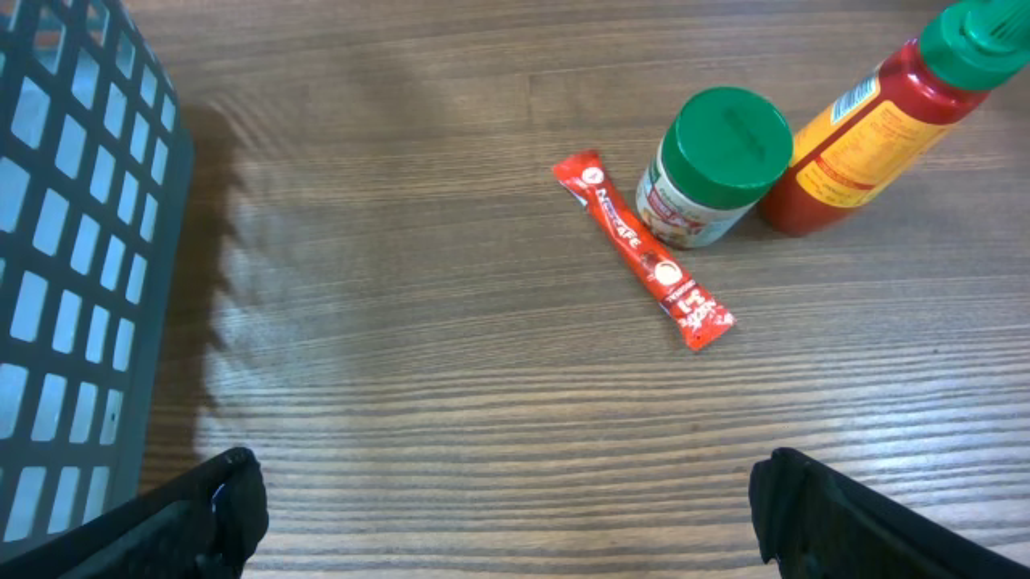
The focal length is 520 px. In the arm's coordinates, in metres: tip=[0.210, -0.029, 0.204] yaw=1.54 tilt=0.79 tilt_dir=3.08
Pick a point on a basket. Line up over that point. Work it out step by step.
Basket: at (94, 137)
Going straight down, the gripper lands at: (501, 472)
Gap right in the image ≈ -0.195 m
Gap up in the image ≈ 0.145 m
Image right, in the arm's axes = (cos(yaw), sin(yaw)) = (cos(1.54), sin(1.54)) = (0.031, 1.000)
Image up, in the arm's axes = (-sin(yaw), cos(yaw)) = (-1.000, 0.031)
Move = gap right * image right + gap up * image up = -0.195 * (0.031, 1.000) + 0.145 * (-1.000, 0.031) = (-0.151, -0.191) m
Goal = tip + move = (0.210, -0.029) + (-0.151, -0.191) = (0.059, -0.220) m
Distance to move = sqrt((-0.151)^2 + (-0.191)^2) = 0.243 m
Already lined up (within 0.02 m)? 0.243 >= 0.02, so no
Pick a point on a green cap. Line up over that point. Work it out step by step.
Green cap: at (728, 145)
Going straight down, the gripper lands at: (501, 472)
Gap right in the image ≈ 0.118 m
Gap up in the image ≈ 0.168 m
Image right, in the arm's axes = (cos(yaw), sin(yaw)) = (cos(1.54), sin(1.54)) = (0.031, 1.000)
Image up, in the arm's axes = (-sin(yaw), cos(yaw)) = (-1.000, 0.031)
Move = gap right * image right + gap up * image up = 0.118 * (0.031, 1.000) + 0.168 * (-1.000, 0.031) = (-0.164, 0.123) m
Goal = tip + move = (0.210, -0.029) + (-0.164, 0.123) = (0.046, 0.094) m
Distance to move = sqrt((-0.164)^2 + 0.123^2) = 0.205 m
Already lined up (within 0.02 m)? 0.205 >= 0.02, so no
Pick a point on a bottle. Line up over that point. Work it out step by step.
Bottle: at (863, 142)
Going straight down, the gripper lands at: (501, 472)
Gap right in the image ≈ 0.190 m
Gap up in the image ≈ 0.169 m
Image right, in the arm's axes = (cos(yaw), sin(yaw)) = (cos(1.54), sin(1.54)) = (0.031, 1.000)
Image up, in the arm's axes = (-sin(yaw), cos(yaw)) = (-1.000, 0.031)
Move = gap right * image right + gap up * image up = 0.190 * (0.031, 1.000) + 0.169 * (-1.000, 0.031) = (-0.163, 0.195) m
Goal = tip + move = (0.210, -0.029) + (-0.163, 0.195) = (0.047, 0.166) m
Distance to move = sqrt((-0.163)^2 + 0.195^2) = 0.254 m
Already lined up (within 0.02 m)? 0.254 >= 0.02, so no
